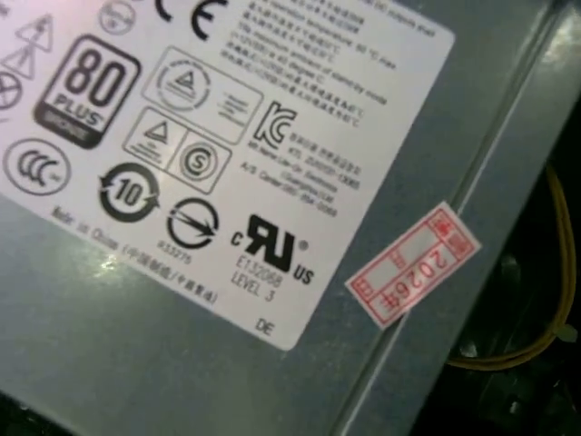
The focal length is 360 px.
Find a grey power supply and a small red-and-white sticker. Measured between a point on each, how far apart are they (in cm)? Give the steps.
Grey power supply: pixel (137, 364), depth ≈ 4.0 cm
Small red-and-white sticker: pixel (413, 263), depth ≈ 4.1 cm
Offset in the image plane ≈ 3.3 cm
Depth offset = 4.1 − 4.0 = 0.1 cm
Distance = √(offset in the image plane² + depth offset²) = √(3.3² + 0.1²) = 3.3 cm
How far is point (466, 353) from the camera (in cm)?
19.2
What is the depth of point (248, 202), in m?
0.04
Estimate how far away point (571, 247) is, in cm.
10.9
